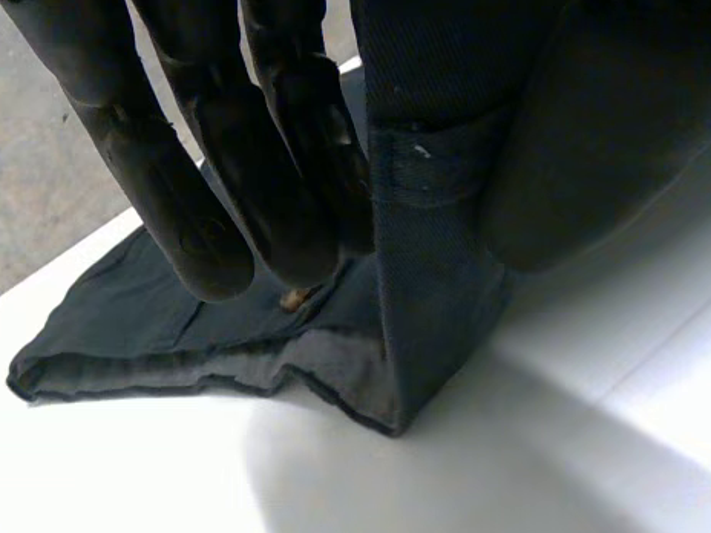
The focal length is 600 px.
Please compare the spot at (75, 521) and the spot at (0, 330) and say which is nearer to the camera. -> spot at (75, 521)
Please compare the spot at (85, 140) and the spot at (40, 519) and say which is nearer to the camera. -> spot at (40, 519)
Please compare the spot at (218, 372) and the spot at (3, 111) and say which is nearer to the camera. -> spot at (218, 372)
